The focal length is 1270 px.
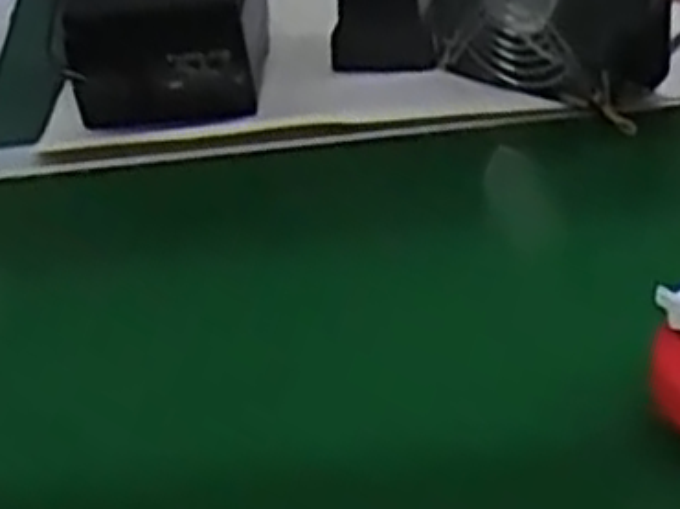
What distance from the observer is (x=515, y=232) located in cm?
92.1

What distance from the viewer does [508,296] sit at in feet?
3.085

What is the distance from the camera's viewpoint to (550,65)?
786 mm

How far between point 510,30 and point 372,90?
0.395 ft

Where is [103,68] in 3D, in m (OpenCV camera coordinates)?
(-0.152, -0.119, 0.832)

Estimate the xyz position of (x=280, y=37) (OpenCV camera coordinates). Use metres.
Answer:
(-0.043, -0.156, 0.939)

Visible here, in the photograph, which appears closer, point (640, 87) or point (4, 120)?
point (640, 87)

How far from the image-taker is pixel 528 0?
780 millimetres

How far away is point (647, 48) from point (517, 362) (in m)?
0.282

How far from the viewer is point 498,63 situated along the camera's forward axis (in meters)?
0.808

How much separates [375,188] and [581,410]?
0.228m

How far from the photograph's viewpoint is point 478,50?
82.8cm

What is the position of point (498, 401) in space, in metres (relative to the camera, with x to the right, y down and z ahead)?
(0.120, 0.111, 0.959)

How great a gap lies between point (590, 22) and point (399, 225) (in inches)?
9.49

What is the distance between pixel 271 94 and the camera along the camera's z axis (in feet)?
2.934

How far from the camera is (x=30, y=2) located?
1079 mm

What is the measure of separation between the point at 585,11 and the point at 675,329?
11.79 inches

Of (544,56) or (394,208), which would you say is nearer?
(544,56)

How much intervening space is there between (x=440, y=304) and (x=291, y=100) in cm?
19.3

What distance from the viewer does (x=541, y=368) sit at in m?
0.947
